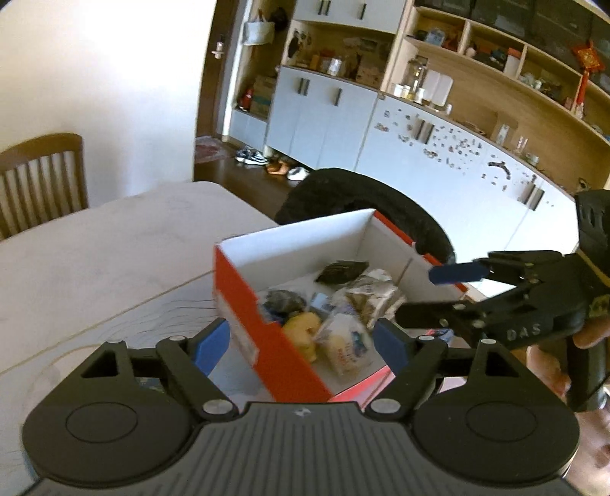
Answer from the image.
measured depth of the surface at (352, 100) (mm): 1869
Euclidean distance the surface at (154, 49) to the surface at (79, 386) (mm): 1252
the surface at (79, 386) camera depth (mm): 54
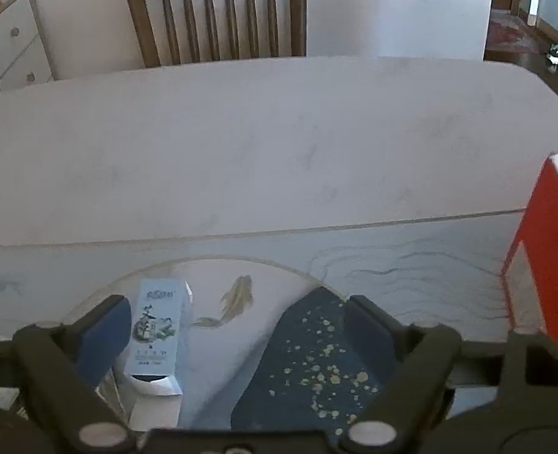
measured depth of the surface at (61, 73) (mm): 1195
Euclidean distance the surface at (384, 44) to the surface at (35, 209) (mm): 1104
the surface at (125, 180) camera depth (mm): 409
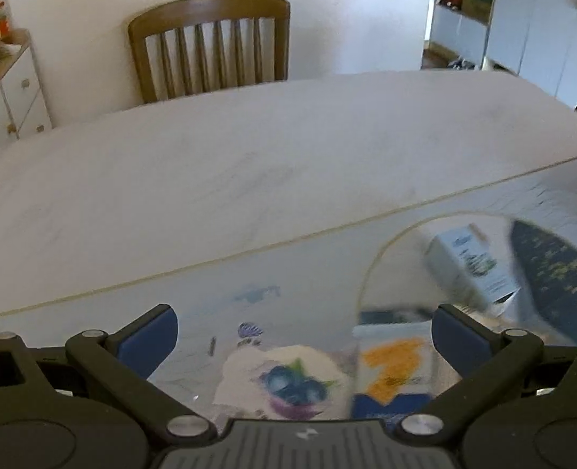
measured depth of the surface at (222, 337) (mm): 267
Euclidean distance the surface at (170, 412) to the surface at (513, 39) (mm): 2796
the surface at (382, 235) camera depth (mm): 334
